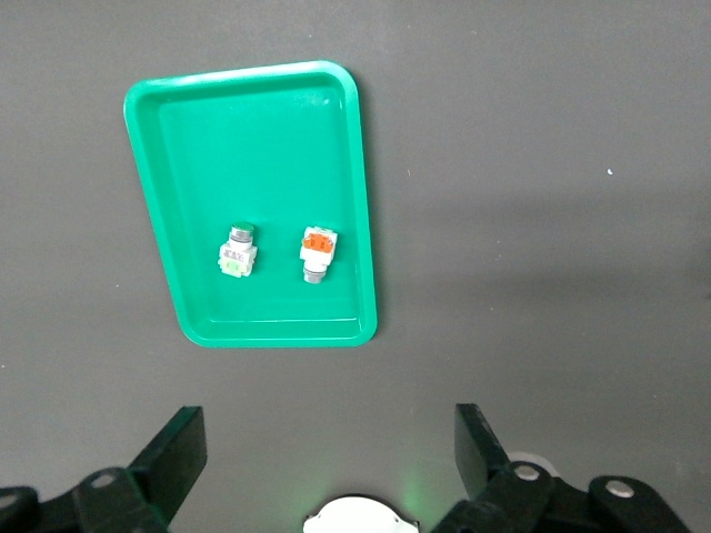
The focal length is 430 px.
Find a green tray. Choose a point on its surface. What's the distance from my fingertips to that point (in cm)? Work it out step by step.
Where the fingertips would meet: pixel (331, 433), depth ≈ 16.4 cm
Green tray: pixel (256, 133), depth ≈ 49.2 cm
Ahead = object depth − fingertip depth = 49.2 − 16.4 = 32.8 cm
Right of the fingertips ≈ -10.7 cm
Down from the fingertips ≈ -22.0 cm
Straight-line distance = √(ahead² + right² + down²) = √(32.8² + (-10.7)² + (-22.0)²) = 40.9 cm
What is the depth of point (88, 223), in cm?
56.3
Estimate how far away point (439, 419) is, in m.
0.607
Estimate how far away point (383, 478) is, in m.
0.663
